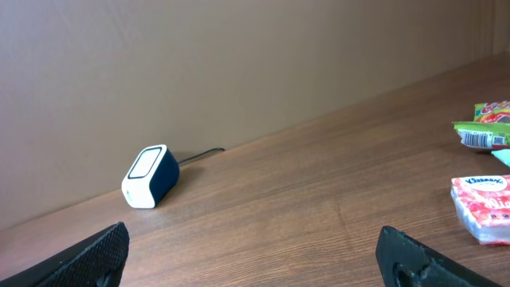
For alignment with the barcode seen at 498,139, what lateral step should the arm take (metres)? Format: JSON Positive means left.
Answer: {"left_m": -0.290}
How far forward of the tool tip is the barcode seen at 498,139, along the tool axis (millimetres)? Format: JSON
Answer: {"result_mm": 208}
